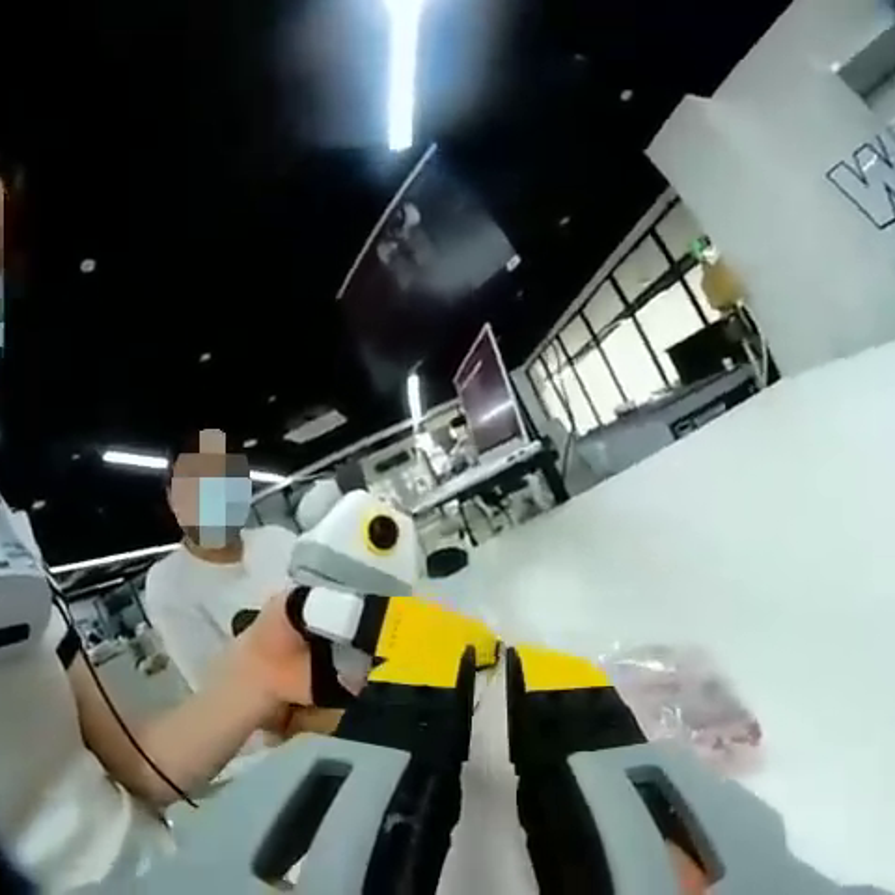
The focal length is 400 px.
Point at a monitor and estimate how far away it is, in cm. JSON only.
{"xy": [483, 381], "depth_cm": 83.1}
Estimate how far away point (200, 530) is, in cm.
55.4
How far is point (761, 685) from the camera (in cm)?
12.0
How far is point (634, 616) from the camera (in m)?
0.246
